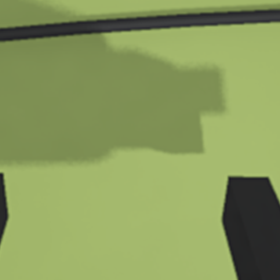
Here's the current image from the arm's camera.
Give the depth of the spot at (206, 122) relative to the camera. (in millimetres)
Estimated at 121 mm.

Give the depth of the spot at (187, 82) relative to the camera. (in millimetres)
Estimated at 118 mm.

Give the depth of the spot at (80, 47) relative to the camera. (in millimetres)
Estimated at 113 mm.

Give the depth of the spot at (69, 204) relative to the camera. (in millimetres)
Estimated at 123 mm.

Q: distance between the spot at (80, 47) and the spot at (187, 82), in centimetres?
2.9 cm

